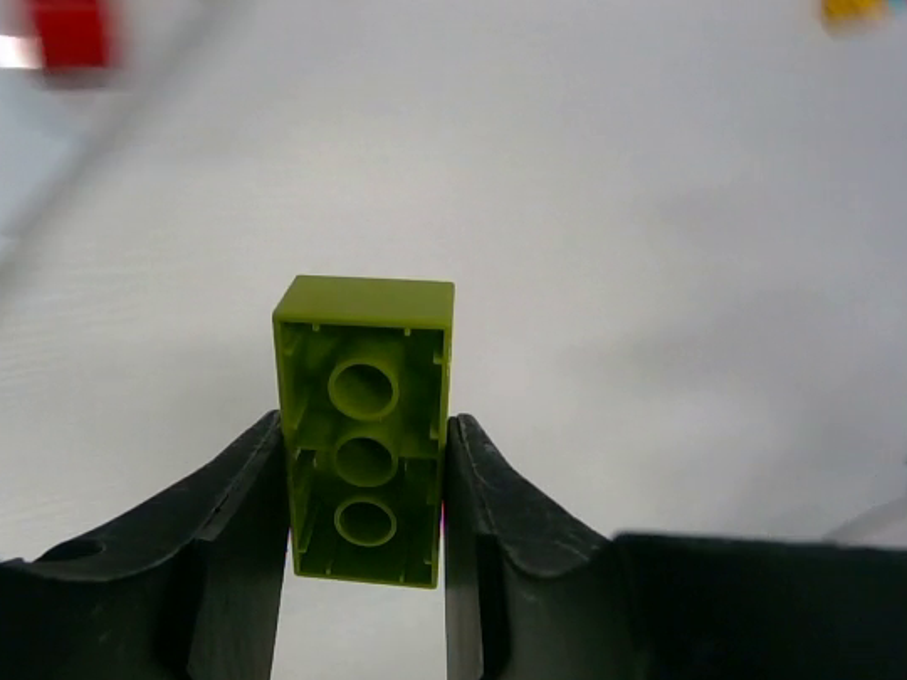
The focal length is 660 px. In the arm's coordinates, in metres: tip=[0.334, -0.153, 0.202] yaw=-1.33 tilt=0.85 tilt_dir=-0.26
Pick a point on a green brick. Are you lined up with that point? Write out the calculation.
Green brick: at (363, 343)
Going straight down, the gripper lands at: (360, 427)
Error right in the image ≈ -0.011 m
Error up in the image ≈ 0.023 m
Image right, in the arm's axes = (cos(yaw), sin(yaw)) = (cos(-1.33), sin(-1.33)) = (0.238, -0.971)
Image up, in the arm's axes = (-sin(yaw), cos(yaw)) = (0.971, 0.238)
Move = error right × image right + error up × image up = -0.011 × (0.238, -0.971) + 0.023 × (0.971, 0.238) = (0.020, 0.016) m
Target = tip + move = (0.334, -0.153) + (0.020, 0.016) = (0.354, -0.137) m
Length of the move = √(0.020² + 0.016²) = 0.026 m
Lined up (within 0.02 m)? 0.026 ≥ 0.02, so no
